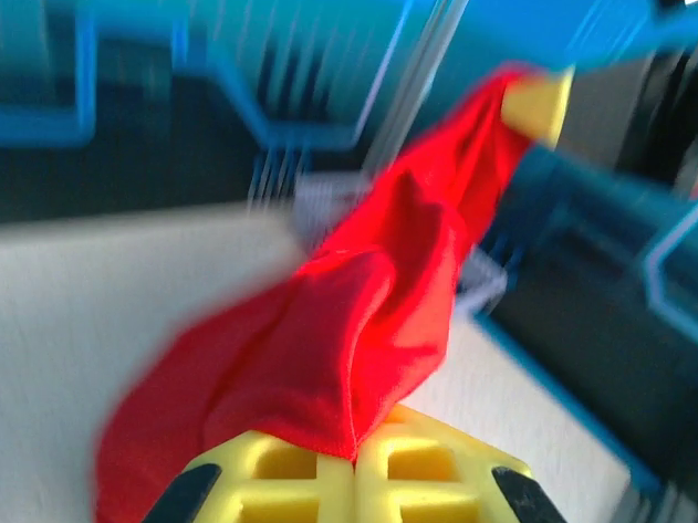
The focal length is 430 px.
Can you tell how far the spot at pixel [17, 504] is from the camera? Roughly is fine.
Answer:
It's about 0.34 m away.
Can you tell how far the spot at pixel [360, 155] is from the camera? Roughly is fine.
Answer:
It's about 0.88 m away.
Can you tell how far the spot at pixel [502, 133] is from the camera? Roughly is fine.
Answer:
It's about 0.24 m away.
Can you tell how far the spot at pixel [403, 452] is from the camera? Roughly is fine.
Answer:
It's about 0.07 m away.
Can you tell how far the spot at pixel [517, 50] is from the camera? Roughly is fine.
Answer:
It's about 0.69 m away.
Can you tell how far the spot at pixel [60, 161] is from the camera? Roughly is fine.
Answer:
It's about 0.53 m away.
